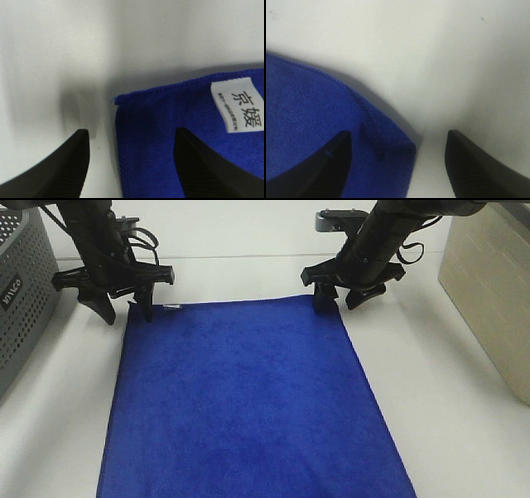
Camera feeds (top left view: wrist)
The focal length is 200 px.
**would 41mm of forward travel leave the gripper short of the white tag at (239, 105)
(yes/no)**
No

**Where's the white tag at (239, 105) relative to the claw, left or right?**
Confirmed: right.

